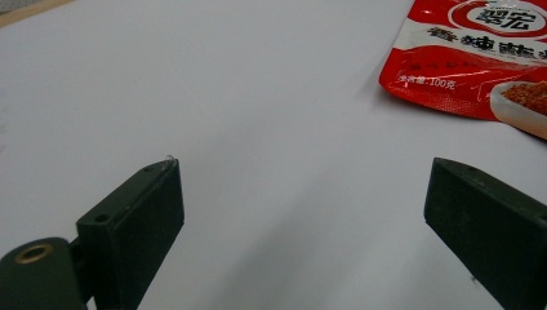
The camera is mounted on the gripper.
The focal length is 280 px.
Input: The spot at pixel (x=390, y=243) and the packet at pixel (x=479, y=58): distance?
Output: 16.0cm
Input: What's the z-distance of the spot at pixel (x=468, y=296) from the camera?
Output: 13.3cm
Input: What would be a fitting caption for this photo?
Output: An open gripper hovers over a white surface with a red food packet at the upper right.
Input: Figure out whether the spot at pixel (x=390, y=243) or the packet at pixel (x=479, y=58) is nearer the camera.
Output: the spot at pixel (x=390, y=243)
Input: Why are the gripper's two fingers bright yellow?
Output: They aren't yellow; the gripper's fingers are dark, almost black.
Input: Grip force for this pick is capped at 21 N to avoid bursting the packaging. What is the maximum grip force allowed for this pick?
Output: 21 N
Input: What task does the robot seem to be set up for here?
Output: Probably picking up a food packet
